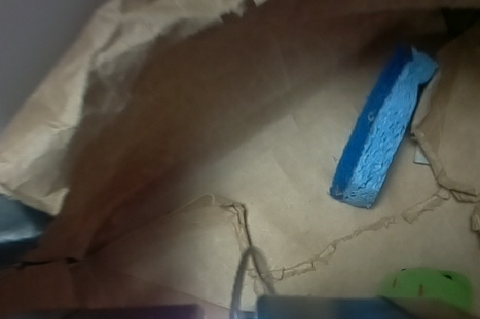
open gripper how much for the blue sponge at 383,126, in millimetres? Around 22 millimetres
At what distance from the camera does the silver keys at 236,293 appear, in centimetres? Around 18 centimetres
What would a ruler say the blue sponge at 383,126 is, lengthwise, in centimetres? Around 8 centimetres
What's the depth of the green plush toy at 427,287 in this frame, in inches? Around 6 inches
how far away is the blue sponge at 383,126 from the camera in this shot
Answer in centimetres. Around 15 centimetres
